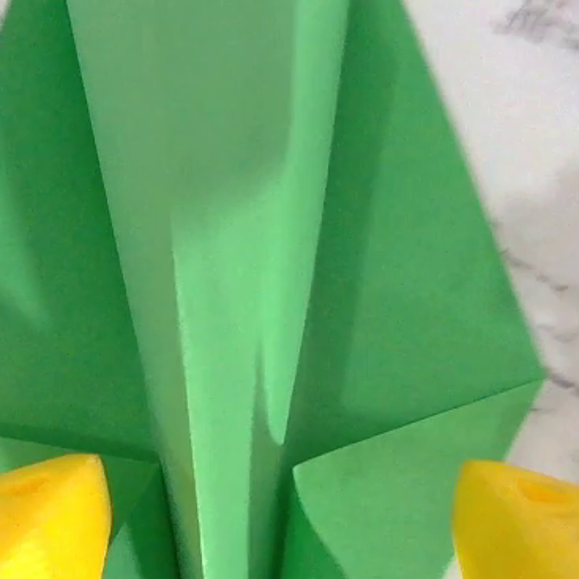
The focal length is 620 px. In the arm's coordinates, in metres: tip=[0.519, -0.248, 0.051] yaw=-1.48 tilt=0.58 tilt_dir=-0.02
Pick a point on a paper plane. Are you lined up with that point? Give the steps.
Paper plane: at (248, 239)
Going straight down, the gripper lands at: (275, 465)
Gap right in the picture ≈ -0.005 m
Gap up in the picture ≈ 0.041 m
Picture right, in the arm's axes = (cos(yaw), sin(yaw)) = (cos(-1.48), sin(-1.48)) = (0.091, -0.996)
Picture up, in the arm's axes = (-sin(yaw), cos(yaw)) = (0.996, 0.091)
Move = gap right × picture right + gap up × picture up = -0.005 × (0.091, -0.996) + 0.041 × (0.996, 0.091) = (0.040, 0.009) m
Goal = tip + move = (0.519, -0.248) + (0.040, 0.009) = (0.559, -0.239) m
Distance to move = √(0.040² + 0.009²) = 0.041 m
Lined up (within 0.02 m)? 0.041 ≥ 0.02, so no
